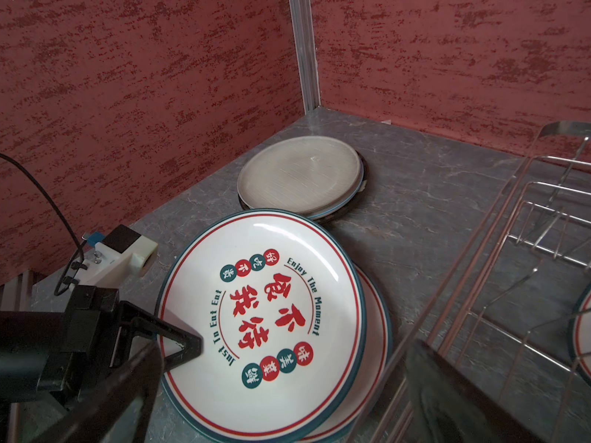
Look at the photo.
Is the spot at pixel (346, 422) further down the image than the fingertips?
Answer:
yes
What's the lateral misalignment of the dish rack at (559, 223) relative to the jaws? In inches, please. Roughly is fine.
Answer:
right: 13 in
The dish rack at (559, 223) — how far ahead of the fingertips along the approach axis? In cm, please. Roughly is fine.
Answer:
~20 cm
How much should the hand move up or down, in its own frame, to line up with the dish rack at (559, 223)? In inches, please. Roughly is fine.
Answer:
down: 2 in
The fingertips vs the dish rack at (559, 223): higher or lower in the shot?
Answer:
lower
